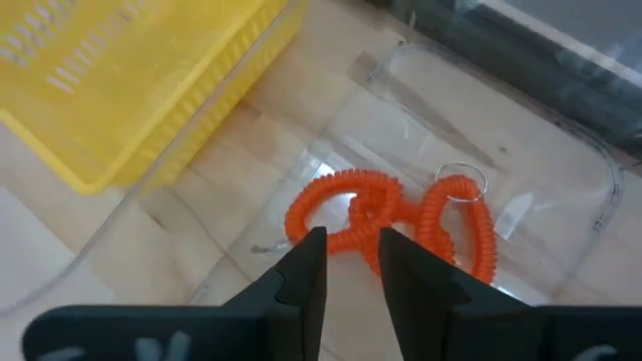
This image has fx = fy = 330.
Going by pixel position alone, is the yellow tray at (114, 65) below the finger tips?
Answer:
no
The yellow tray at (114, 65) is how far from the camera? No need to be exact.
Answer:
about 21 centimetres
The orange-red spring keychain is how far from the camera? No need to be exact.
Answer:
about 17 centimetres
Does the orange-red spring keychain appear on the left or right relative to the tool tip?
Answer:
right
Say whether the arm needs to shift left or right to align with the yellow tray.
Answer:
left
